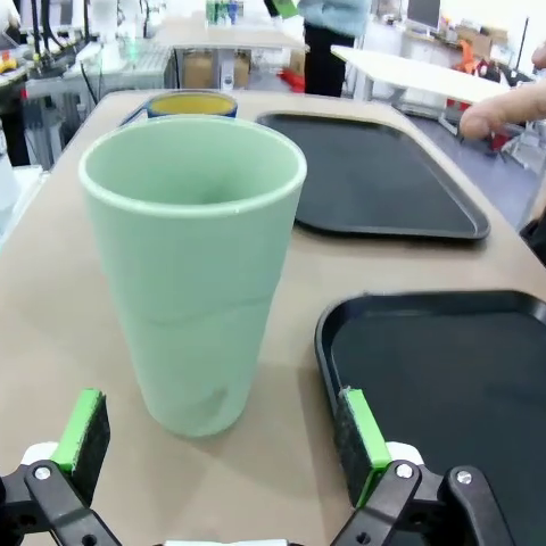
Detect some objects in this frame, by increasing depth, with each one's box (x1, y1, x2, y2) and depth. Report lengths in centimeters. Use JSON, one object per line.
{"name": "light green cup", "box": [80, 115, 306, 437], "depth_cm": 12.0}
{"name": "blue and yellow mug", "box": [121, 90, 238, 125], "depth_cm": 36.8}
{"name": "black tray", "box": [257, 114, 489, 241], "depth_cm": 49.7}
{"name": "white table", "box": [332, 46, 507, 104], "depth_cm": 117.3}
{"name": "white table", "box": [154, 13, 306, 90], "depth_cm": 161.5}
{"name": "cardboard box", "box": [183, 52, 250, 89], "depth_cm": 248.3}
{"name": "cardboard box", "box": [482, 26, 508, 46], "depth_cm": 320.8}
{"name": "cardboard box", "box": [456, 26, 493, 60], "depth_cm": 321.1}

